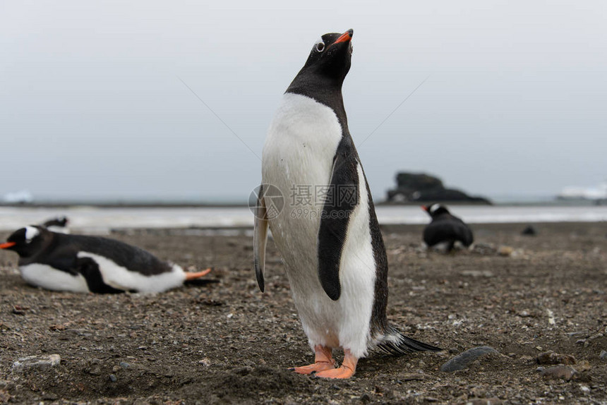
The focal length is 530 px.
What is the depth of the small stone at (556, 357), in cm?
331.8
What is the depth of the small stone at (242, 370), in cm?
296.8
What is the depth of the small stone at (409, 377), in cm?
317.2
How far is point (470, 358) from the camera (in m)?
3.428
